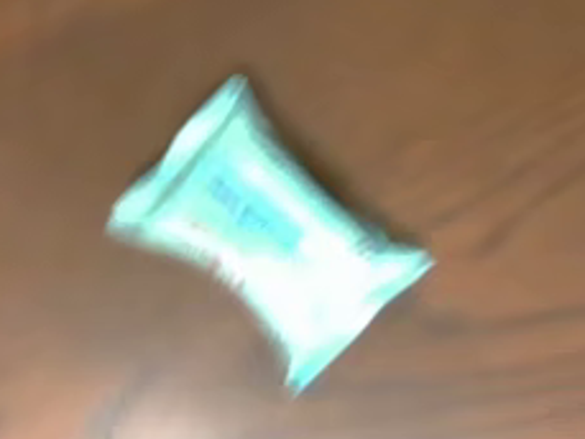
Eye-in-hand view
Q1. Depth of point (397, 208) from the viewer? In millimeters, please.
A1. Point (397, 208) sits about 417 mm away.

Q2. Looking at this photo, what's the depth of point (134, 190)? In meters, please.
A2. I'd say 0.417 m.

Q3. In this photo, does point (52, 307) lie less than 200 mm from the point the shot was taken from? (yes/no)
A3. no

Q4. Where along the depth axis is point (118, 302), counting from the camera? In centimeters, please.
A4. Approximately 42.4 cm.

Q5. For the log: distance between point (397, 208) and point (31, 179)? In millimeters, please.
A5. That's roughly 187 mm.

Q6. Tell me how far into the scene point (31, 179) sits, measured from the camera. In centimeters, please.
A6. I'd say 42.6 cm.

